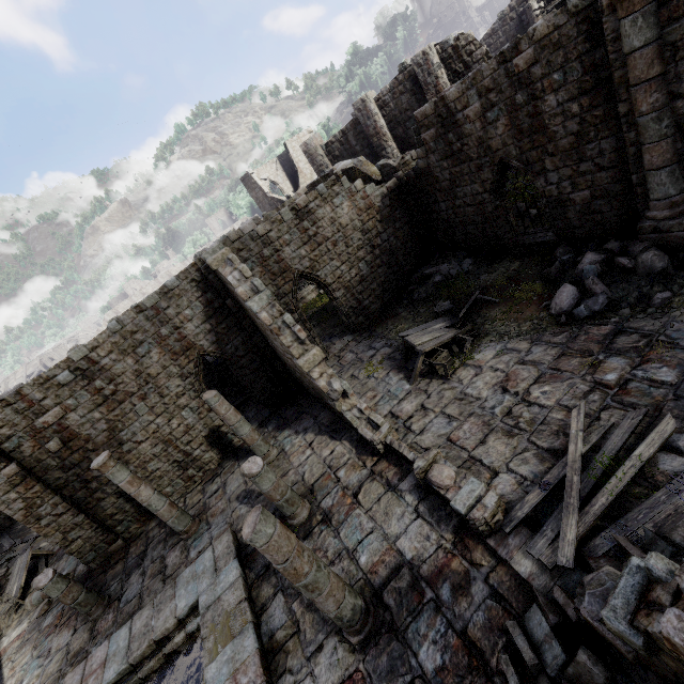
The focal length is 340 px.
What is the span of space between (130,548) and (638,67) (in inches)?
811

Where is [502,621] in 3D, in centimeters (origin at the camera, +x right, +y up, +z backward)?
(251, -435, -533)

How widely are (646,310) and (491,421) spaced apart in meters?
4.78

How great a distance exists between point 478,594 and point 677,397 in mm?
5315

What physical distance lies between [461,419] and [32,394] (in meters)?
13.8

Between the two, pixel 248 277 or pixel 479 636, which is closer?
pixel 479 636

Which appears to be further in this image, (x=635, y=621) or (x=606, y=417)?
(x=606, y=417)

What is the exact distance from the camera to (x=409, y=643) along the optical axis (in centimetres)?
576

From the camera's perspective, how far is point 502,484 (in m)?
7.07

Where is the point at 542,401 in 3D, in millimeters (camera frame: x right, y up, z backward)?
(4765, -1411, -8133)

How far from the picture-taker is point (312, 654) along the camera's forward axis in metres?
6.46

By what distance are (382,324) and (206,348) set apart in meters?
7.79

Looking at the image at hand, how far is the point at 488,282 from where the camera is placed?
44.1ft

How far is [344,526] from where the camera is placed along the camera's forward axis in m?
8.41

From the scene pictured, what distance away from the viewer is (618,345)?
8.19m

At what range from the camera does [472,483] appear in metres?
6.69

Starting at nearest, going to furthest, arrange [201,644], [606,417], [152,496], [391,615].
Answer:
[391,615] < [606,417] < [201,644] < [152,496]

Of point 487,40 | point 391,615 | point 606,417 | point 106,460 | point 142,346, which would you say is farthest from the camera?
point 487,40

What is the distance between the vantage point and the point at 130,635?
9.00m

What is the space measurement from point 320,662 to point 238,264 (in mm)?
9314

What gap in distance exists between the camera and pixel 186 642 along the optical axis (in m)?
8.60

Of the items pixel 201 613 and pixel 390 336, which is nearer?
pixel 201 613

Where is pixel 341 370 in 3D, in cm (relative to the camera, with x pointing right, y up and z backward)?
(-2, -122, -1473)
